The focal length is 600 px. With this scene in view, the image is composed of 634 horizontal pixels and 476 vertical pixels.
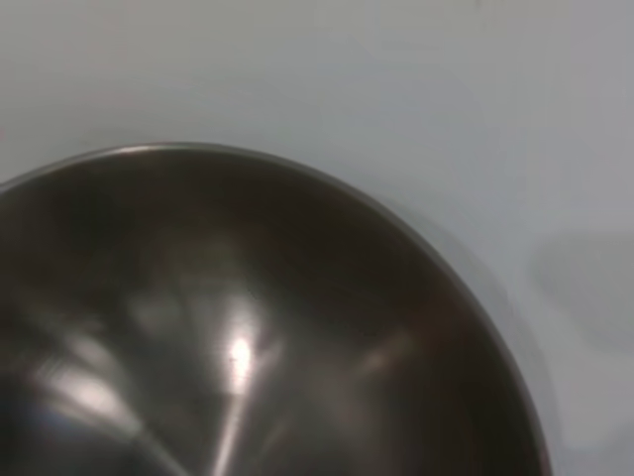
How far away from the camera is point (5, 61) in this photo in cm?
29.2

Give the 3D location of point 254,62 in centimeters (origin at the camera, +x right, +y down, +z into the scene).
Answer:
(-3.1, -7.8, 26.7)

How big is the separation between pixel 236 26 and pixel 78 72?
3.12 inches

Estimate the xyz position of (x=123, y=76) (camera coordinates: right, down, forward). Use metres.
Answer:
(-0.094, -0.076, 0.283)

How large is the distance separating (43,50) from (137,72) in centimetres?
5.1

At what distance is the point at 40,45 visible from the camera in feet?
0.959

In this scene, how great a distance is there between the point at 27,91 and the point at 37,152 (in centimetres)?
3.4

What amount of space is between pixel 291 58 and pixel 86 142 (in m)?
0.100

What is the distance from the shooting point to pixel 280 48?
26.8 cm

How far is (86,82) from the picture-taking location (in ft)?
0.933

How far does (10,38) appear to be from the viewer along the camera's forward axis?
0.294m

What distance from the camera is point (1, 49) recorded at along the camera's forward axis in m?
0.293

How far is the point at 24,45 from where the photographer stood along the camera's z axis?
0.293m

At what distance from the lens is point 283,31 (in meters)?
0.270

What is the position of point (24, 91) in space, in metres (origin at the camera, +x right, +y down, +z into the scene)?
(-0.141, -0.070, 0.286)

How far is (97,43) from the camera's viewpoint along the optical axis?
289 mm

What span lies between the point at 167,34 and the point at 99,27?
37 mm
